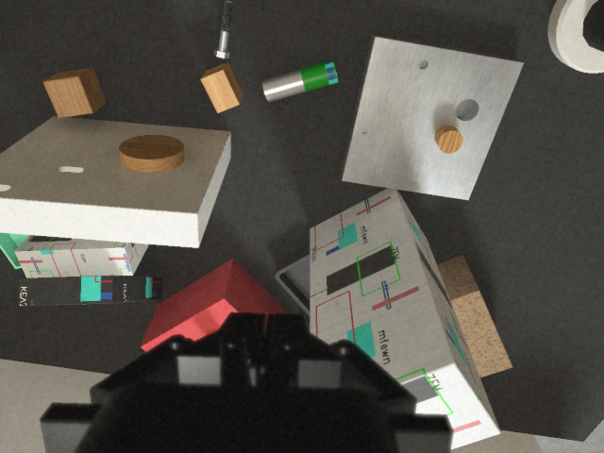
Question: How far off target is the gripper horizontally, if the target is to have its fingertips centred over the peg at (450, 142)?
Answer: 6.4in

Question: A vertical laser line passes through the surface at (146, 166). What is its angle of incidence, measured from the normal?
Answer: 6 deg

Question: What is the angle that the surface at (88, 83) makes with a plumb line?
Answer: 0 deg

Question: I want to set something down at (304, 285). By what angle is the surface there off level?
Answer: 1 deg

